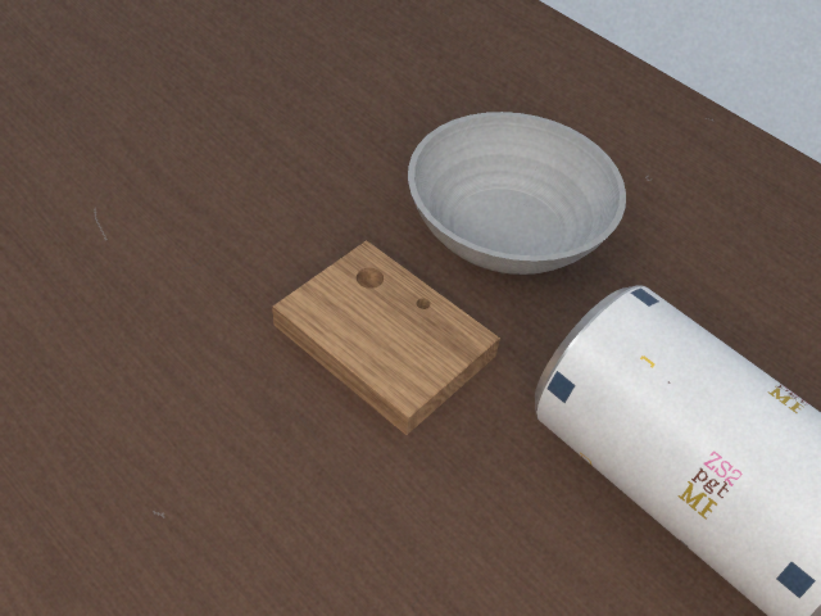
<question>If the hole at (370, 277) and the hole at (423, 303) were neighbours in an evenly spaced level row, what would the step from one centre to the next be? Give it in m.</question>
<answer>0.03</answer>
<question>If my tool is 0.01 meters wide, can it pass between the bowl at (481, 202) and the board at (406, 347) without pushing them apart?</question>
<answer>yep</answer>
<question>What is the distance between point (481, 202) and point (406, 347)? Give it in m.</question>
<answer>0.11</answer>
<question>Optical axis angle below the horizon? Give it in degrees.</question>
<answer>50</answer>
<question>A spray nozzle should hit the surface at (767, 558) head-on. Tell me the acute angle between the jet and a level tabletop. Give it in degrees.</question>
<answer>22</answer>
